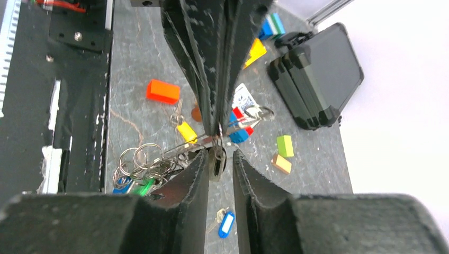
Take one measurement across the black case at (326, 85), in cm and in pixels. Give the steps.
True size: about 20.1 cm
Opposite edges: (302, 42), (341, 110)
Size in pixels = sqrt((341 - 302)^2 + (110 - 42)^2) = 78 px
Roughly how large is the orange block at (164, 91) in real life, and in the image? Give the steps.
True size: about 5.5 cm
Opposite edges: (147, 88), (179, 95)
Size in pixels = sqrt((179 - 147)^2 + (95 - 88)^2) = 33 px
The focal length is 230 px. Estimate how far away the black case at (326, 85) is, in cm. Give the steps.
Distance from the camera = focal length * true size / size in pixels = 230 * 20.1 / 78 = 59.3 cm
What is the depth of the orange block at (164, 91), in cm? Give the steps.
Distance from the camera = focal length * true size / size in pixels = 230 * 5.5 / 33 = 38.3 cm
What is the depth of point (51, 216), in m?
0.032
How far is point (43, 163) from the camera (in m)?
0.286
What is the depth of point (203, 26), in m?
0.104
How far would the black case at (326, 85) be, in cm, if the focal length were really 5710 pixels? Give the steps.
Distance from the camera = focal length * true size / size in pixels = 5710 * 20.1 / 78 = 1471.4 cm
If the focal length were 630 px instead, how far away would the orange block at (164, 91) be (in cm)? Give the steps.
Distance from the camera = focal length * true size / size in pixels = 630 * 5.5 / 33 = 105.0 cm
